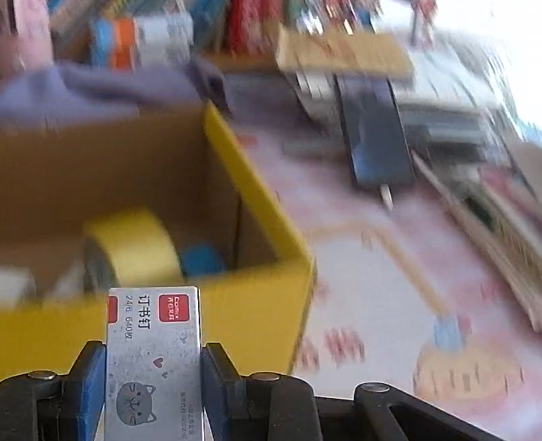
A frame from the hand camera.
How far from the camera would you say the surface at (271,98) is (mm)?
746 millimetres
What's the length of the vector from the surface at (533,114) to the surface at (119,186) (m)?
0.969 metres
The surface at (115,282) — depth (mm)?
300 millimetres
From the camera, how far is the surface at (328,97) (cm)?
60.2 centimetres
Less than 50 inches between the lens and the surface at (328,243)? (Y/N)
Y
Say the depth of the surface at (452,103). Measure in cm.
62.7 centimetres
